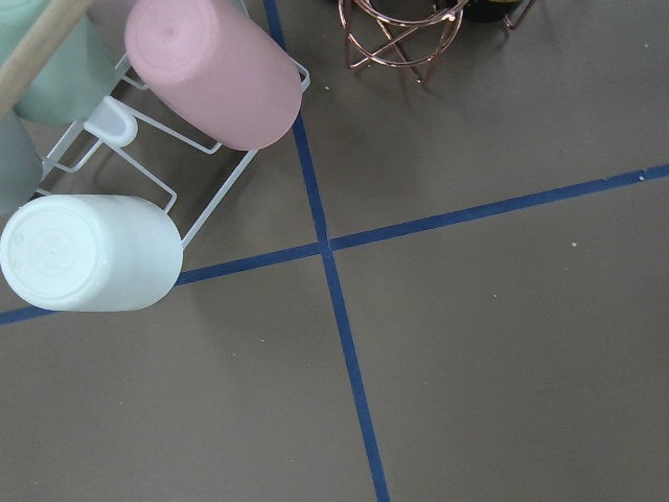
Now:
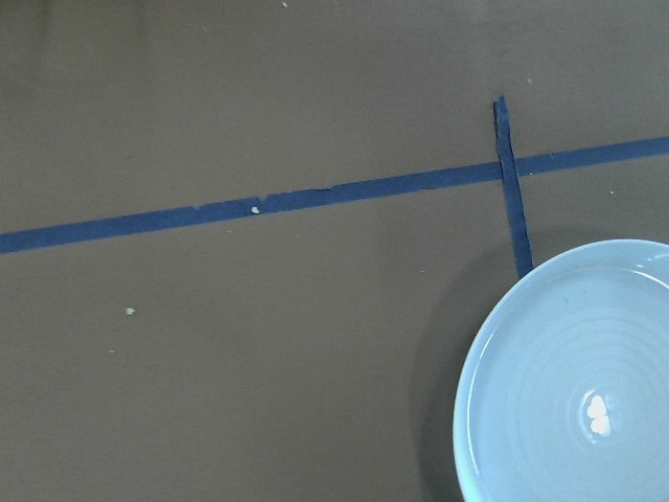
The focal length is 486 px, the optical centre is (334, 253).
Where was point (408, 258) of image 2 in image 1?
out of view
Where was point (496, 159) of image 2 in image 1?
out of view
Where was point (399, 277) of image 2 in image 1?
out of view
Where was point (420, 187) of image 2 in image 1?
out of view
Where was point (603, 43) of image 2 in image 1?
out of view
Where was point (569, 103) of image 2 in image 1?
out of view
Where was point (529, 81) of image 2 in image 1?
out of view
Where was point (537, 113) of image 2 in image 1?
out of view
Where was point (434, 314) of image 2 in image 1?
out of view
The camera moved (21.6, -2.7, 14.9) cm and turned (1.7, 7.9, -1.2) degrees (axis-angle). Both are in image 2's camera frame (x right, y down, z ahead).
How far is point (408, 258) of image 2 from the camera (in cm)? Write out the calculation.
Match in image 1: out of view, so can't triangulate
Depth by eye ≈ 28.7 cm
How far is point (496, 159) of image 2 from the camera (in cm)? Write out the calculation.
Match in image 1: out of view, so can't triangulate
Depth by eye ≈ 29.7 cm
